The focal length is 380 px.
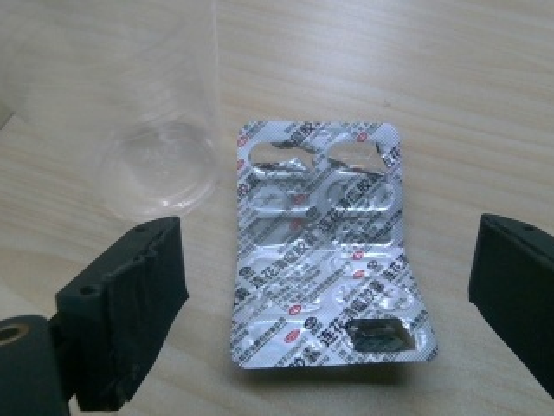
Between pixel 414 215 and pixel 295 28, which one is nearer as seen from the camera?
pixel 414 215

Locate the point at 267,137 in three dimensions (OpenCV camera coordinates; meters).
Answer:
(-0.003, -0.024, 0.131)

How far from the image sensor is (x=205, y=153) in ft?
0.51

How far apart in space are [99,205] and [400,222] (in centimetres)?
11.0

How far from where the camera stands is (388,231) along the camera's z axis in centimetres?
12.3

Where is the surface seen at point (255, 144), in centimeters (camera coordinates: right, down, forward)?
(-0.7, -2.2, 13.0)

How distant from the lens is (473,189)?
0.484ft

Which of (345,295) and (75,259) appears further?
(75,259)

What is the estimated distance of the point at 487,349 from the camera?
118 millimetres

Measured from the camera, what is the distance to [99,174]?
0.15m

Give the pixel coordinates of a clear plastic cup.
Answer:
(130,104)

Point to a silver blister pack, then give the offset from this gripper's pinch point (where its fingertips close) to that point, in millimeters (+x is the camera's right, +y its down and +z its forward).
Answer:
(322, 248), offset (1, 7, 10)

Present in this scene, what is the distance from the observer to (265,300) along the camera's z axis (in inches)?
4.42

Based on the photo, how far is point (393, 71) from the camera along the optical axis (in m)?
0.18

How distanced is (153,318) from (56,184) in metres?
0.10

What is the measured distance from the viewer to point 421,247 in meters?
0.14

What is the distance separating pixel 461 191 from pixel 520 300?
8.3cm

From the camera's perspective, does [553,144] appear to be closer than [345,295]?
No

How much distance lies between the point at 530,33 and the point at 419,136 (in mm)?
105
